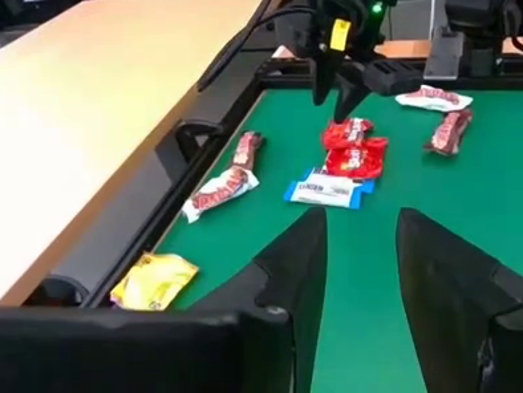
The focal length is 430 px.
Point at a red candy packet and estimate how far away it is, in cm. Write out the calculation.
Location: (355, 161)
Edges: (327, 158), (382, 158)
Span in the image = 382 - 327 = 55 px
Real span ≈ 7.1 cm
Depth = focal length · real span / span in the image = 430 · 7.1 / 55 = 55.5 cm
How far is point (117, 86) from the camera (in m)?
0.849
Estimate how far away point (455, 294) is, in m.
0.072
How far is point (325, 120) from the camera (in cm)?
64.7
